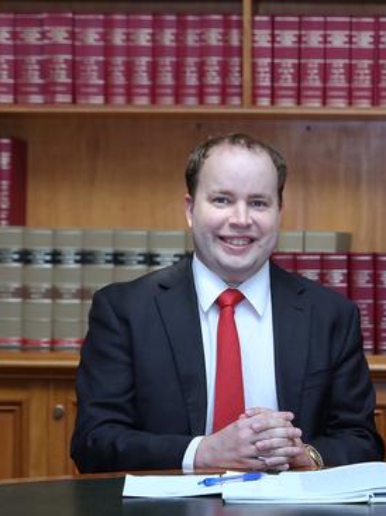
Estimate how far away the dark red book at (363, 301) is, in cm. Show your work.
Opposite edges: (366, 253), (367, 352)
True span parallel to the image plane ≈ 28.2 cm
Span in pixels = √((367 - 366)² + (352 - 253)²) = 99 px
Focal length ≈ 1350 px
Distance from the camera = focal length · true span / span in pixels = 1350 · 28.2 / 99 = 384.5 cm
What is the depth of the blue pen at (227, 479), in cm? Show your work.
Opposite edges: (197, 483), (263, 473)
True span parallel to the image plane ≈ 10.1 cm
Span in pixels = √((263 - 197)² + (483 - 473)²) = 67 px
Distance from the camera = focal length · true span / span in pixels = 1350 · 10.1 / 67 = 203.5 cm
